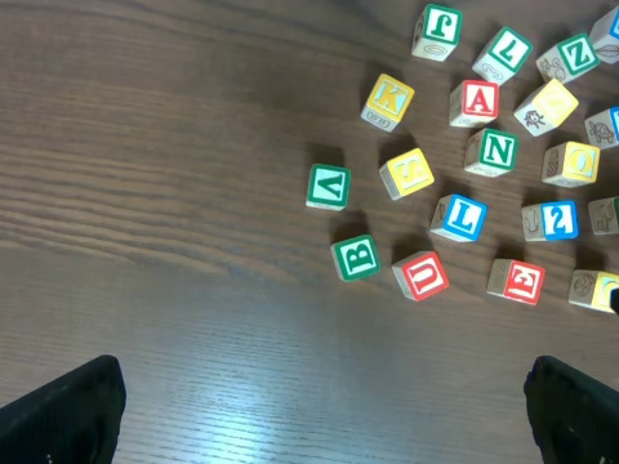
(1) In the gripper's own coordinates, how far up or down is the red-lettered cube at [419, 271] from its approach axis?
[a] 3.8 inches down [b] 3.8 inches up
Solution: [a] 3.8 inches down
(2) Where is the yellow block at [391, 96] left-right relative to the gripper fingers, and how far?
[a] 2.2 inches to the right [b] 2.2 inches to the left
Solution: [a] 2.2 inches to the right
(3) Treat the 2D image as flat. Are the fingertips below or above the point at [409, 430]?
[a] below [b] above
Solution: [b] above
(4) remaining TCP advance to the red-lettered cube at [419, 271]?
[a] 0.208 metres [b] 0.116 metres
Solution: [a] 0.208 metres
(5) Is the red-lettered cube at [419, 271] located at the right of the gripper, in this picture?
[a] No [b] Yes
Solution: [b] Yes
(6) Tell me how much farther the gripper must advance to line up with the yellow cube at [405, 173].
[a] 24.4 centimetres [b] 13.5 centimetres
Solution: [a] 24.4 centimetres
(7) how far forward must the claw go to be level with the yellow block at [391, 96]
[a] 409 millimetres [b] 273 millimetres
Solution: [b] 273 millimetres
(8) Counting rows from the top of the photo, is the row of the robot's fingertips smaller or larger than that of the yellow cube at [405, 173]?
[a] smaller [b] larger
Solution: [b] larger
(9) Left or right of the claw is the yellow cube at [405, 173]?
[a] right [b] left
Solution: [a] right
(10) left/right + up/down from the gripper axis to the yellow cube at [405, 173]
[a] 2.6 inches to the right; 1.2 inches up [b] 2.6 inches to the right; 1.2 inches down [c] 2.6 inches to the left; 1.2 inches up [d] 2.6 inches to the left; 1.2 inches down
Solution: [b] 2.6 inches to the right; 1.2 inches down
